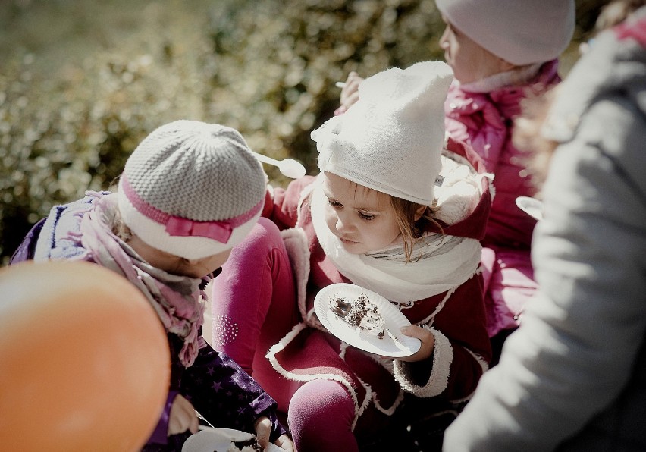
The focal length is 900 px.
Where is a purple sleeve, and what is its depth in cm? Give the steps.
Location: (227, 393)
Edge pixels: (189, 367), (283, 433)
Size in the image = √((283 − 189)² + (433 − 367)²) = 115 px
Actual size ≈ 18.1 cm
Distance = focal length × actual size ÷ size in the image = 900 × 18.1 ÷ 115 = 141.7 cm
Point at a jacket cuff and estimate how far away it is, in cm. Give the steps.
Location: (436, 371)
Edge pixels: (406, 391), (452, 345)
Size in the image = √((452 − 406)² + (391 − 345)²) = 65 px
Actual size ≈ 10.6 cm
Distance = focal length × actual size ÷ size in the image = 900 × 10.6 ÷ 65 = 146.8 cm
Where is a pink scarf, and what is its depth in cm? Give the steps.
Location: (146, 278)
Edge pixels: (86, 213), (204, 345)
Size in the image = √((204 − 86)² + (345 − 213)²) = 177 px
Actual size ≈ 24.3 cm
Distance = focal length × actual size ÷ size in the image = 900 × 24.3 ÷ 177 = 123.6 cm
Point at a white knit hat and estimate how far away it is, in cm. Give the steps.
Location: (191, 189)
Edge pixels: (118, 199), (264, 177)
Size in the image = √((264 − 118)² + (199 − 177)²) = 148 px
Actual size ≈ 19.5 cm
Distance = focal length × actual size ÷ size in the image = 900 × 19.5 ÷ 148 = 118.6 cm
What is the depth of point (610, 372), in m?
1.050
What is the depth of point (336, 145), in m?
1.400
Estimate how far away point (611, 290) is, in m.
1.022
